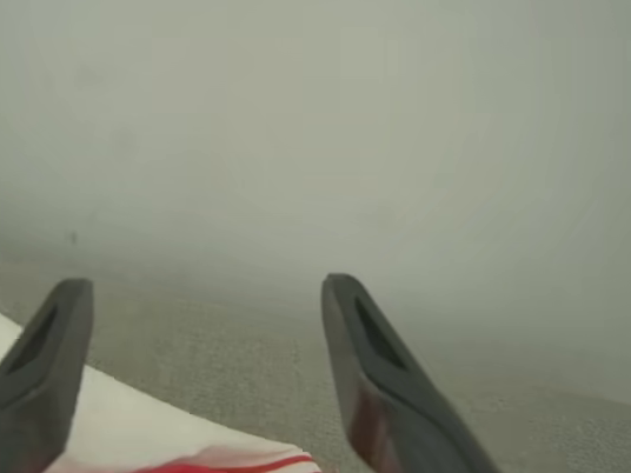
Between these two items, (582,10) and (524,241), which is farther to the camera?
(524,241)

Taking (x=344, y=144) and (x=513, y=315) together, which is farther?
(x=513, y=315)

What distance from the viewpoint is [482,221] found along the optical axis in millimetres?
356

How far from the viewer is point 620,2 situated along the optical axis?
0.303 metres

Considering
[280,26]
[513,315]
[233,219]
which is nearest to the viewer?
[280,26]

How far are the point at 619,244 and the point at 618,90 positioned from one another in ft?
0.312

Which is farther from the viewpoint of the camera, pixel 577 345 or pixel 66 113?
pixel 577 345

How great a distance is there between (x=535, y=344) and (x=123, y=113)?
301 millimetres

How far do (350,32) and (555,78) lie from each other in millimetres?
107

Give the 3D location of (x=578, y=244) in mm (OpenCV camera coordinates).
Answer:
(154, 5, 366)

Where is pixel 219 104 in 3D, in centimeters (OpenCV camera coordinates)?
(-5.2, -7.1, 31.2)

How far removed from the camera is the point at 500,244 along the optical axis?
364mm

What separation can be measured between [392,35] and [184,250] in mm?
168

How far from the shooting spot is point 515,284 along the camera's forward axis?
0.378 metres

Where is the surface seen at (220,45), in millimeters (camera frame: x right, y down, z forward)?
(-48, -97, 297)

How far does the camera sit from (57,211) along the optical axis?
0.338 meters

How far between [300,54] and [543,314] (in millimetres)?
227

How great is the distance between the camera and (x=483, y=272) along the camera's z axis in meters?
0.374

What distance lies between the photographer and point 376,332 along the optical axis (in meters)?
0.096

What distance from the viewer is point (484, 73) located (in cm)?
31.3

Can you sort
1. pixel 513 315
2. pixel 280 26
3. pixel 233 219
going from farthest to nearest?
pixel 513 315, pixel 233 219, pixel 280 26

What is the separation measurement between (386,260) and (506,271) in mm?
73

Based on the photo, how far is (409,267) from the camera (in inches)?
14.55
